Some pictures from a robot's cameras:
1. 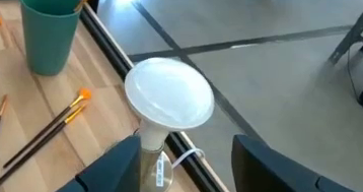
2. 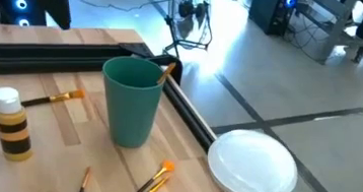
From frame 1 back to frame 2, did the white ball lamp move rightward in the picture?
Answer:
yes
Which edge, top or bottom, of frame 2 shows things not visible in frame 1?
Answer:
top
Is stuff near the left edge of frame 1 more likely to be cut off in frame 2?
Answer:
no
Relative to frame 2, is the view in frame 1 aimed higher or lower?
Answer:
lower
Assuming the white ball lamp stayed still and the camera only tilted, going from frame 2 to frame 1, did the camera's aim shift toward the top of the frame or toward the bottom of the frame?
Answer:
toward the bottom of the frame
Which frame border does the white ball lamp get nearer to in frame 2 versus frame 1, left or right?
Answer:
right
